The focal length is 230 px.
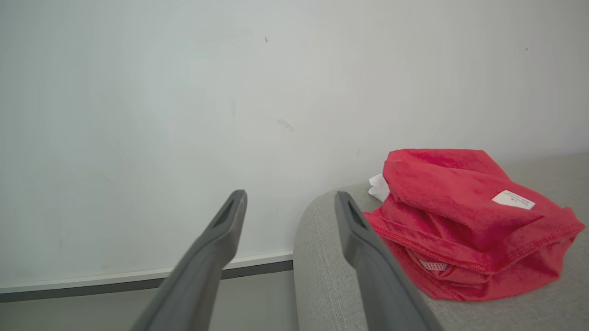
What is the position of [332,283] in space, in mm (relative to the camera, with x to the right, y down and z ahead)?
(46, 116, 257)

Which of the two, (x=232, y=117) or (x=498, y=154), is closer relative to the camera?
(x=232, y=117)

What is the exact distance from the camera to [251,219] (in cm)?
57.9

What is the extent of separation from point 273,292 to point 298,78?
54.2cm

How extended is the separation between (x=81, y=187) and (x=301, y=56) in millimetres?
566

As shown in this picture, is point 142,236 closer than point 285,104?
No

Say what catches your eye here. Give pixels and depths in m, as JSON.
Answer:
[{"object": "baseboard", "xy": [153, 275], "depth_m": 0.624}]

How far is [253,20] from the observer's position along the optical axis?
38.8 cm

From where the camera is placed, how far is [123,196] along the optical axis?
0.52 m

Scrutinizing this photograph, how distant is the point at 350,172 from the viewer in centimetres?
54.5

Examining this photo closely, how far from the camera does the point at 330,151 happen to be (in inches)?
20.27

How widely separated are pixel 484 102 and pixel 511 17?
165mm

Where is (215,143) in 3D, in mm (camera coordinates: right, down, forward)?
(-166, -86, 483)

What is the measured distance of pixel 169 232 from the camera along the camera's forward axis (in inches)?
22.74

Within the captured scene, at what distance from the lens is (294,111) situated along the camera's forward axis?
0.47 meters

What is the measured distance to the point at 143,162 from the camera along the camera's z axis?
0.49 metres

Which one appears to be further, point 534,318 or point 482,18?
point 482,18

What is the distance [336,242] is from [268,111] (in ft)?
0.98
